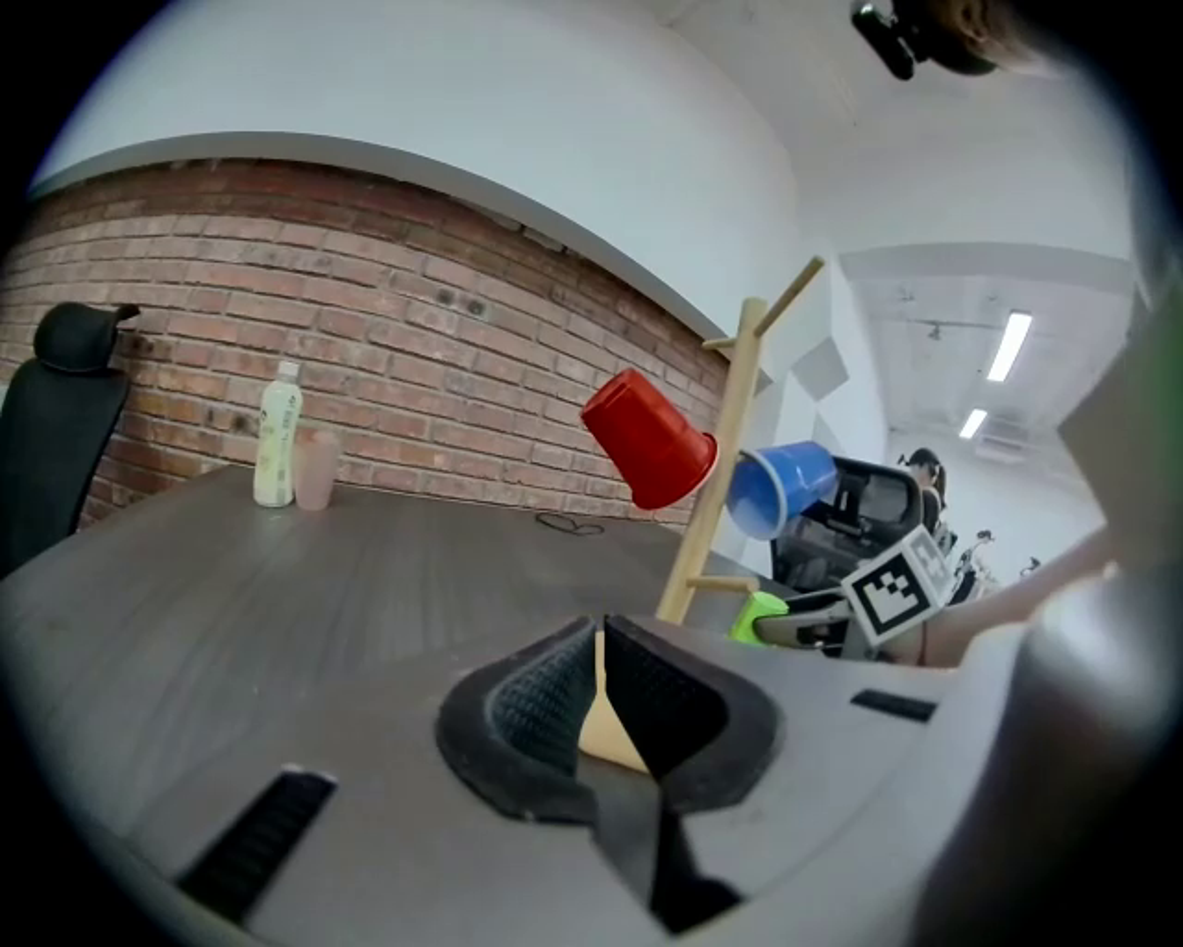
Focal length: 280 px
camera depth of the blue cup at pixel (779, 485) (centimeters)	16.2
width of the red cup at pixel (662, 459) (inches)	2.0
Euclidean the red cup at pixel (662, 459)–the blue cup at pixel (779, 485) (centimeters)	8.1
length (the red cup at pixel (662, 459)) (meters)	0.082
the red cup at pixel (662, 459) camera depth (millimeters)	163
